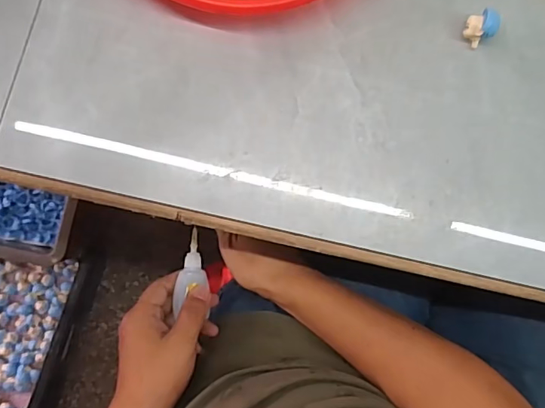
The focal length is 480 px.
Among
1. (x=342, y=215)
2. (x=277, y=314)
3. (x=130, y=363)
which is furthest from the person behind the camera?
(x=277, y=314)

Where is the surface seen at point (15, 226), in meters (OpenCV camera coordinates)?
(-0.485, 0.039, 0.954)

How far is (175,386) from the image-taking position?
17.02 inches

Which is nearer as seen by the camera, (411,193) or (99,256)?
(411,193)

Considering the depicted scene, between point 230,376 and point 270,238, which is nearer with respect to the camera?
point 270,238

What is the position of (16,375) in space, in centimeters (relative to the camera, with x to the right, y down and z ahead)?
(-51.6, 34.5, 104.2)

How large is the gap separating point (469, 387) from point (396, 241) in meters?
0.13

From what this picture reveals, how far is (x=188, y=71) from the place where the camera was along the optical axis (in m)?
0.37

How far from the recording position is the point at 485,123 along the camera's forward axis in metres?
0.37

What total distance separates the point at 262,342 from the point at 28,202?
2.191ft

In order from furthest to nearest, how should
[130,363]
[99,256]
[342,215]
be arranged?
[99,256]
[130,363]
[342,215]

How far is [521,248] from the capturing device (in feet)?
1.17

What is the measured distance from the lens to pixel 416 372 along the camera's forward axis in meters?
0.40

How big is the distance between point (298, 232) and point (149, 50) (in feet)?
0.60

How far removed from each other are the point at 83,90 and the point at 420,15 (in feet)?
0.91

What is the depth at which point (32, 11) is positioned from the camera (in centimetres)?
37.7

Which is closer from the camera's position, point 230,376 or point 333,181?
point 333,181

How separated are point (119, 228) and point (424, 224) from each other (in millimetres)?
829

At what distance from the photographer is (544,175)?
1.208 ft

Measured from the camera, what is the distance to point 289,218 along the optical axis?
1.204ft

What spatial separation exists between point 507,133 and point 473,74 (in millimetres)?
56

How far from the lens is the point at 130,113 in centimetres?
36.9

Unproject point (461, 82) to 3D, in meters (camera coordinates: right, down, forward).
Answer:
(0.155, -0.100, 0.373)
